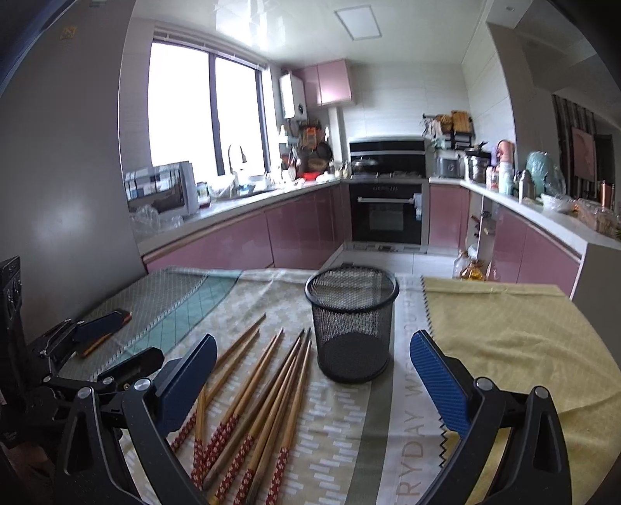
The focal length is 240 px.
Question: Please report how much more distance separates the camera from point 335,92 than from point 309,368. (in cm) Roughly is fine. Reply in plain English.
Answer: 189 cm more distance.

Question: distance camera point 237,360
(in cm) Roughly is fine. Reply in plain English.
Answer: It's 27 cm away.

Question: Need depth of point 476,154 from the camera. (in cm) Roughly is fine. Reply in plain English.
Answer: Depth: 145 cm.

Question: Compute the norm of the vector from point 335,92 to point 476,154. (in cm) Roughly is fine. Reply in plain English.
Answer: Roughly 167 cm.

